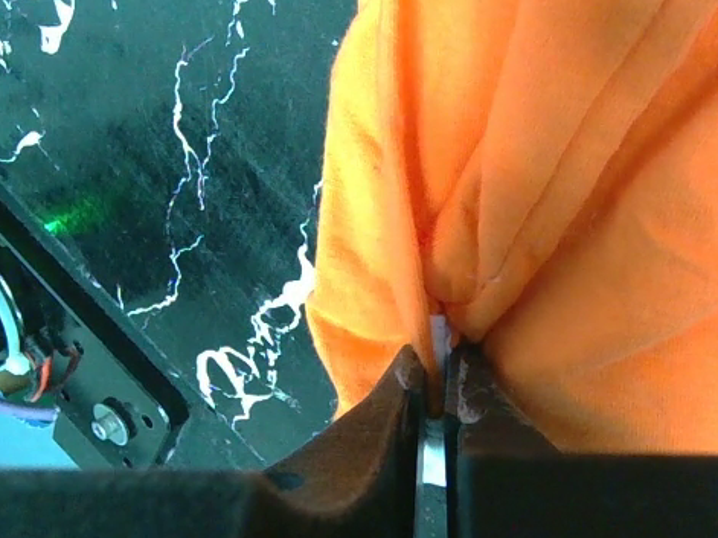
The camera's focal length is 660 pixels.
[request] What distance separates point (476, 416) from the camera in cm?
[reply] Roughly 9.7 cm.
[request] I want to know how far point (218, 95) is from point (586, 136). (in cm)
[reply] Roughly 10.6 cm.
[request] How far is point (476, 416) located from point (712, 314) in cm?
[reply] Roughly 4.0 cm.
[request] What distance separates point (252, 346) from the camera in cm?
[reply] Roughly 21.5 cm.
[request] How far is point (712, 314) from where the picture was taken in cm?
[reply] Roughly 9.4 cm.
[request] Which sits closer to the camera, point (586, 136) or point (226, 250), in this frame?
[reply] Point (586, 136).
